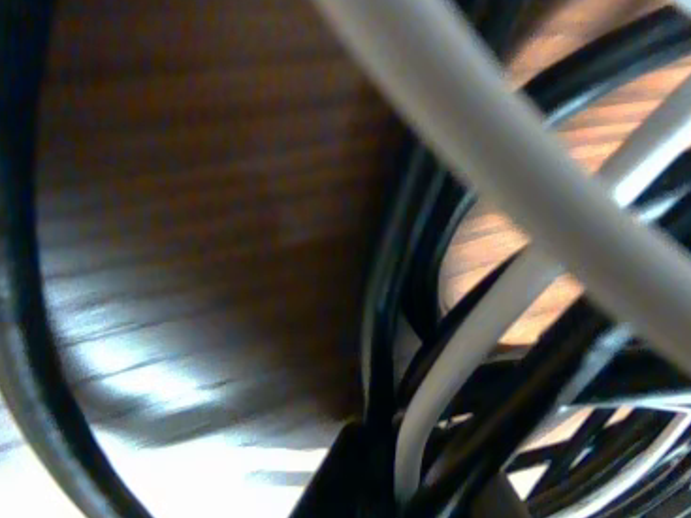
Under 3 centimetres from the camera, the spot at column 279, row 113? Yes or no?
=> no
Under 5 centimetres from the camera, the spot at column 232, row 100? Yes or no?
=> no
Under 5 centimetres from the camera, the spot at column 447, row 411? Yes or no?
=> no
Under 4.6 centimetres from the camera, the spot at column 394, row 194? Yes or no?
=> no
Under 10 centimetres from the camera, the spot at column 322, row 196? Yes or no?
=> yes
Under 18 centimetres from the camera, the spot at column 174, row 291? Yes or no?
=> yes
